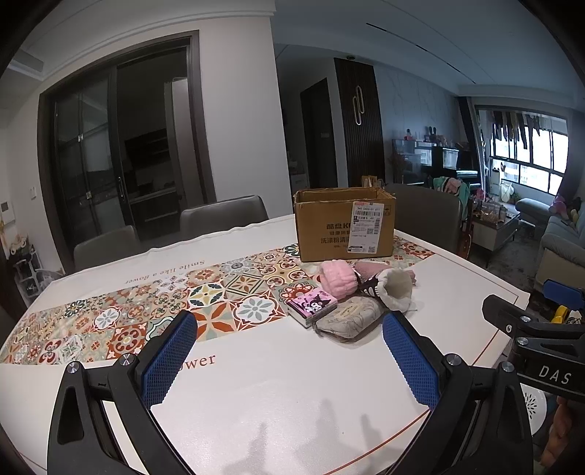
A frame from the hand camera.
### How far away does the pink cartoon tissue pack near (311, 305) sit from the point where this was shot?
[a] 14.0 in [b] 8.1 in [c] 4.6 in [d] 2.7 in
a

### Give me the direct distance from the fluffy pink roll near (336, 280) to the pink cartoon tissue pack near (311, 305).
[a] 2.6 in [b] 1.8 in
a

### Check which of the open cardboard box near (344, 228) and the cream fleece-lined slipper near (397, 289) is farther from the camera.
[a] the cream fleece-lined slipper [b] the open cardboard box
b

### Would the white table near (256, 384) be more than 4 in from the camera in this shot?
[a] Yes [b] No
a

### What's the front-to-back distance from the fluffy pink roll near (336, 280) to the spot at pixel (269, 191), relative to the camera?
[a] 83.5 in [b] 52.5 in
b

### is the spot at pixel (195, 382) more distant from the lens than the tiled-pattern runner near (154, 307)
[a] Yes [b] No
b

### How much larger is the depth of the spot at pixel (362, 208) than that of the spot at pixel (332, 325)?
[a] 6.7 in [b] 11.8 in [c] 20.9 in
a

